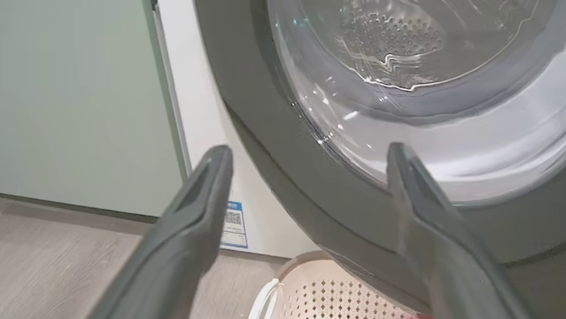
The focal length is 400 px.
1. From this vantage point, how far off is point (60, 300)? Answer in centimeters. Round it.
74 cm
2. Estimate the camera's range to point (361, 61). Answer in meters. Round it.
0.47 m
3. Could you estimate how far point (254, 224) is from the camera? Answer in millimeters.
679 mm
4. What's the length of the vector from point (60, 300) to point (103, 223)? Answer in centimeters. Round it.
17 cm
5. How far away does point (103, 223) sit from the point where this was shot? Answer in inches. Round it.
34 in
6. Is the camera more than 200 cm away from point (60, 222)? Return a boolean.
false
